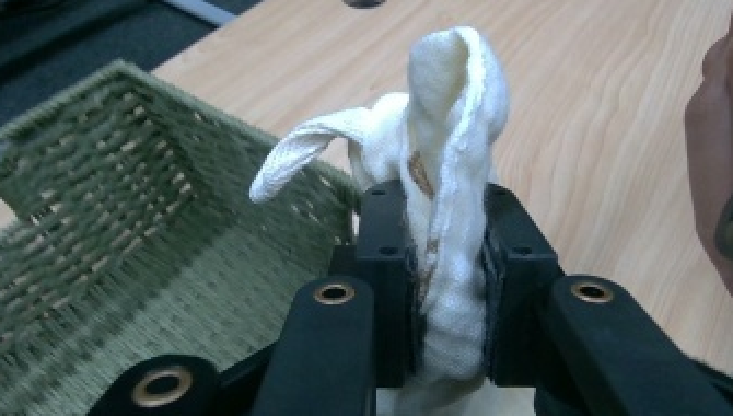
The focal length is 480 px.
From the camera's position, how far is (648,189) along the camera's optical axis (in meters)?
0.34

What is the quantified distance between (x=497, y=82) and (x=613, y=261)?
0.839 ft

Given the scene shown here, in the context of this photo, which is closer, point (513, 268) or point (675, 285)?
point (513, 268)

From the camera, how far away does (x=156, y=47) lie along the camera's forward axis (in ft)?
5.35

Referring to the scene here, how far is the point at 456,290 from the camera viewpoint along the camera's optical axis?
8.9 centimetres

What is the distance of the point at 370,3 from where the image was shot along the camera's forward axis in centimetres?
53.4

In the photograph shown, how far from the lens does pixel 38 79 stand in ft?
5.05

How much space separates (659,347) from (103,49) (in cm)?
188.7

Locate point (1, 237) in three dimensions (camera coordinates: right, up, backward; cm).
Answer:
(-18.5, -1.5, -25.4)

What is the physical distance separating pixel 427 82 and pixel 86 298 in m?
0.28

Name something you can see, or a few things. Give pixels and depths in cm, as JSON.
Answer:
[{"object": "table", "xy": [594, 106], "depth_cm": 40.0}, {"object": "cloth", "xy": [447, 185], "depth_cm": 9.3}]

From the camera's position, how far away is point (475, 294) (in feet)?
0.29

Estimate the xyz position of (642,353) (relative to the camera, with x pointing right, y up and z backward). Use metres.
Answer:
(0.036, -0.019, -0.059)

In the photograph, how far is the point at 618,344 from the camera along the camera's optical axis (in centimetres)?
6.0

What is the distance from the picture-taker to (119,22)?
172.8 cm

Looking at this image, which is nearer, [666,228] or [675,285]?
[675,285]

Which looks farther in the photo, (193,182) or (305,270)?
(193,182)

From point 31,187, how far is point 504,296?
0.26 meters
